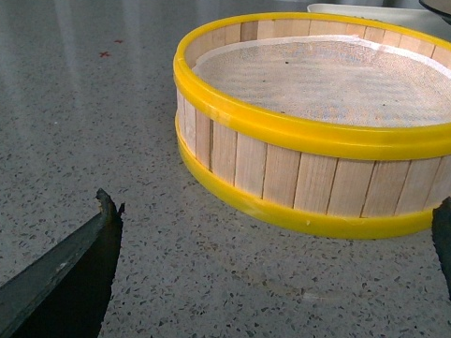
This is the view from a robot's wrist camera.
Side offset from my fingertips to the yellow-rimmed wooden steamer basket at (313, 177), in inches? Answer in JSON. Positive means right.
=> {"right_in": 1.1}
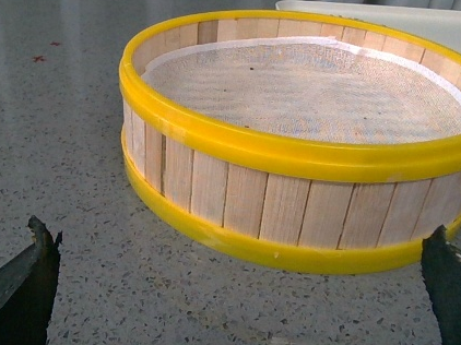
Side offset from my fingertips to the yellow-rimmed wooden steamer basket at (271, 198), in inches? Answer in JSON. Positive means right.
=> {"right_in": 0.9}
